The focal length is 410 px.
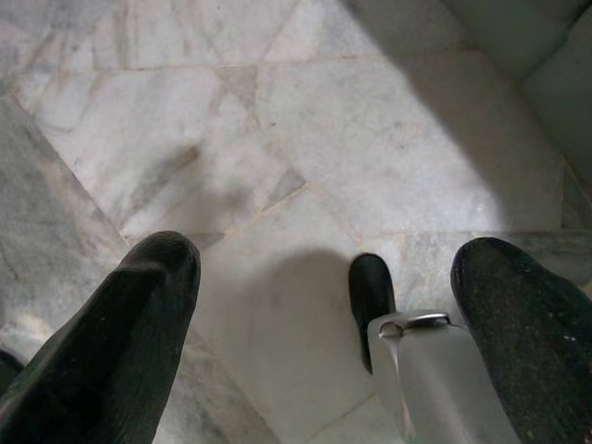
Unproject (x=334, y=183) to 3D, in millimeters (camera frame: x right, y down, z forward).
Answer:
(63, -63, 665)

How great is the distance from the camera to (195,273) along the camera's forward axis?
3.91 inches

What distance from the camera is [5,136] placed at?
74.8 centimetres

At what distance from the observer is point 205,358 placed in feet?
2.24

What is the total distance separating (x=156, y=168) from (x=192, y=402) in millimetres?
408

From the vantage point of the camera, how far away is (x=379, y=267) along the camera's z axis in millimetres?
636

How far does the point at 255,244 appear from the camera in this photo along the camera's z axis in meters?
0.68

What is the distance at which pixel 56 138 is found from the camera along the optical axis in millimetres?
733

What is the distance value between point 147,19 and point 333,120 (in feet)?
1.24

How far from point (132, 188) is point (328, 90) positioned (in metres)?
0.38

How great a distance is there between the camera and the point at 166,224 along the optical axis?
0.70 meters

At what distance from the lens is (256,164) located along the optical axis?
0.68 m

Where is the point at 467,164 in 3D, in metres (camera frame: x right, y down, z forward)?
(0.276, -0.092, 0.644)

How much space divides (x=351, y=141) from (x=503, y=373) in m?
0.61

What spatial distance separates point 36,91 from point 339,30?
1.822 ft

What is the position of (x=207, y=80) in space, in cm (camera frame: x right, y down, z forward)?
(-15.2, -24.3, 69.9)

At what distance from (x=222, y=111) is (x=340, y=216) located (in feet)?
0.88

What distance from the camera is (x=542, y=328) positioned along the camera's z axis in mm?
67
